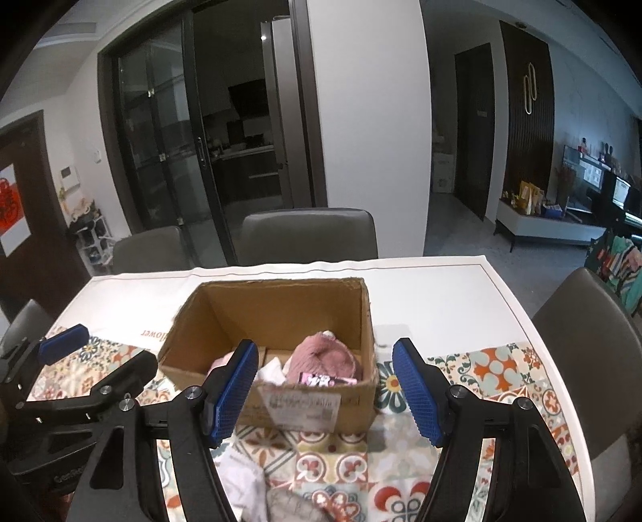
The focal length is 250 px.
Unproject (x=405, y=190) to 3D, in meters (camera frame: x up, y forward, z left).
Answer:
(0.476, 1.261, -0.447)

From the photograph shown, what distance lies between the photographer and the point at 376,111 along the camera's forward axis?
1.01 m

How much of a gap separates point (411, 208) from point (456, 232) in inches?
45.75

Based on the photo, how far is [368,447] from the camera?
258 millimetres

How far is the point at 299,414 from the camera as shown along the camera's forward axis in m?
0.23

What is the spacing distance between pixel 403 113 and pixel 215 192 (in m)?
1.21

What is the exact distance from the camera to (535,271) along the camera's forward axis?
1.56m

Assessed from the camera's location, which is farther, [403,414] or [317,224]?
[317,224]

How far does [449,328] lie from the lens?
40.1cm

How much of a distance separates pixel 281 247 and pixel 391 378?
433 millimetres

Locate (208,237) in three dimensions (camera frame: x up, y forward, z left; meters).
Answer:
(0.292, 1.669, 0.859)

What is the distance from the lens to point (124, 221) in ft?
4.68

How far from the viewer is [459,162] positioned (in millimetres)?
2689

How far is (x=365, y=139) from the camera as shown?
1.11 m

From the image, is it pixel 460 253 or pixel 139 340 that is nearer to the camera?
pixel 139 340

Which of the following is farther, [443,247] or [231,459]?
[443,247]

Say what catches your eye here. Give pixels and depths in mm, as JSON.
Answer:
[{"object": "white cloth", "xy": [241, 477], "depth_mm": 219}, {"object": "open cardboard box", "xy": [194, 362], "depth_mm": 284}, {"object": "pink knitted hat", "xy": [325, 360], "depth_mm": 303}]

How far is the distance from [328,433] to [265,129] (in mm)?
3656
